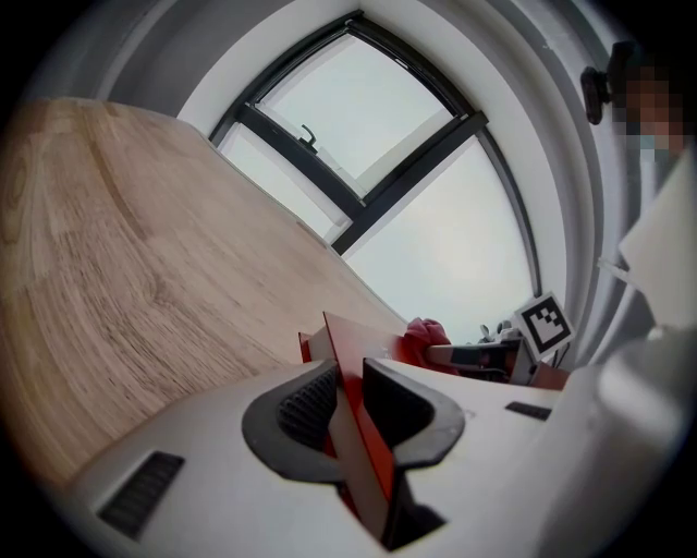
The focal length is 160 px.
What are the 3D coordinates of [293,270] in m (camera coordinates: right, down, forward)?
(-0.090, -0.013, 0.267)

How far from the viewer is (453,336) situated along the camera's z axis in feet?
3.923

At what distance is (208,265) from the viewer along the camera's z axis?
0.142 metres

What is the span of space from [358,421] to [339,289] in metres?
0.276

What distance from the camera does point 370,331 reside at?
6.10 inches

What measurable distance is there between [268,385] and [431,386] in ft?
0.254

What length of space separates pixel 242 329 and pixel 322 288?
18.1 cm

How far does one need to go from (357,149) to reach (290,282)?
2.705 ft

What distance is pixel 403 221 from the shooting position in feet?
2.807

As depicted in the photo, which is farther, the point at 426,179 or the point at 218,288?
the point at 426,179

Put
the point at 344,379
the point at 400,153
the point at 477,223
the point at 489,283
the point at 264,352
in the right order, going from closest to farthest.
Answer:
the point at 344,379, the point at 264,352, the point at 400,153, the point at 477,223, the point at 489,283

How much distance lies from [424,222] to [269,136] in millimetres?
933

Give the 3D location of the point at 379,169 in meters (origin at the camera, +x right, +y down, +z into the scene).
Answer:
(0.162, -0.555, 0.739)

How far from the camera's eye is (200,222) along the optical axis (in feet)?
0.540

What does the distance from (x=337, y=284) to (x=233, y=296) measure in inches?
9.21

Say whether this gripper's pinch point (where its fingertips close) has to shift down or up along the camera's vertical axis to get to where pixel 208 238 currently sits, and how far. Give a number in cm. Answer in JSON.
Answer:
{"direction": "up", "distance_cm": 10.3}

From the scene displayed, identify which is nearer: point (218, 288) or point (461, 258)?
point (218, 288)

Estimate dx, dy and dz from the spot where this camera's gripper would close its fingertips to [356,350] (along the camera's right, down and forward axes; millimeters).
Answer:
(-1, 6, 18)

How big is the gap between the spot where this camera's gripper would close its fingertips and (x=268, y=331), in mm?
96

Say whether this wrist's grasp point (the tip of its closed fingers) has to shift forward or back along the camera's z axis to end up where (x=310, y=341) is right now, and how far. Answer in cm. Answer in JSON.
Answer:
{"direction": "forward", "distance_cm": 2.6}

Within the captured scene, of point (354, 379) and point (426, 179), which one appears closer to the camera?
point (354, 379)

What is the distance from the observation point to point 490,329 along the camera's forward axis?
3.905 feet

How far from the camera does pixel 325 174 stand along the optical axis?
0.701 m

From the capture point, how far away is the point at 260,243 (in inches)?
9.65

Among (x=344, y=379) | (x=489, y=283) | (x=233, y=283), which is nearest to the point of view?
(x=344, y=379)

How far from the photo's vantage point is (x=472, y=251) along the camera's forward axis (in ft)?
2.977

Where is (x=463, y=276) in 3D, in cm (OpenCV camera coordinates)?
(78.1, -1.5, 97.7)
